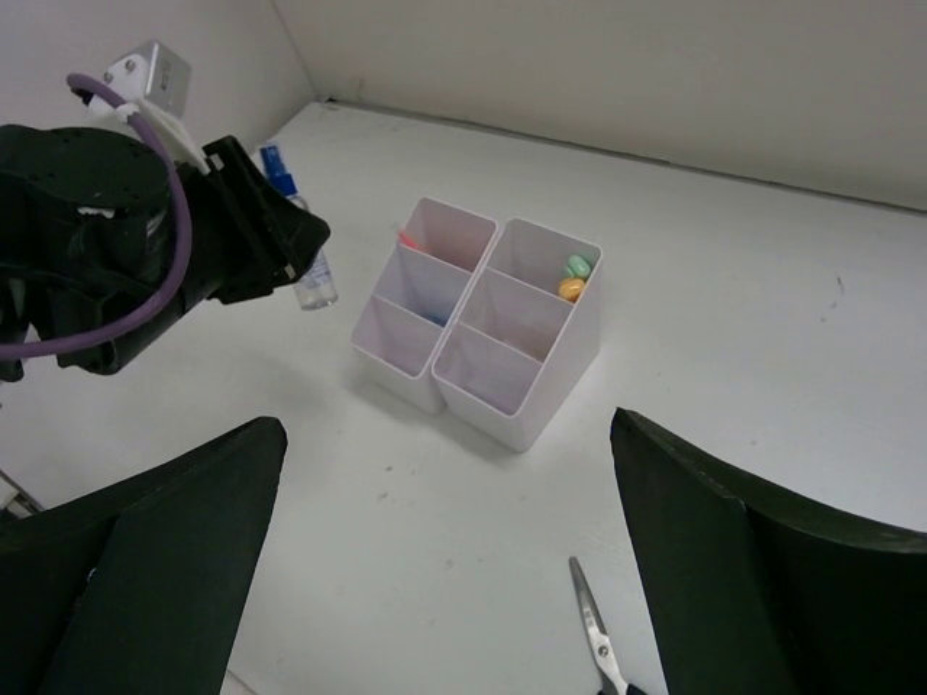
**Project the centers of the blue cap at (x=268, y=155) and the scissors onto the image's horizontal axis. Which end of the resulting interval, left or right, comes from the blue cap at (x=268, y=155)? Format: JSON**
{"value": "left"}

**Taking image rows numbered from the top, is the row of the blue cap at (x=268, y=155) minus the row of the scissors positive or negative? Format: JSON**
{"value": "negative"}

**If you index the photo as a matrix with rows counted from the top, does the scissors sit in a later row than the blue cap at (x=268, y=155)? Format: JSON**
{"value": "yes"}

**Project the centers of the blue cap at (x=268, y=155) and the scissors onto the image's horizontal axis. Which end of the resulting interval, right or left, comes from the blue cap at (x=268, y=155)? Format: JSON**
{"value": "left"}

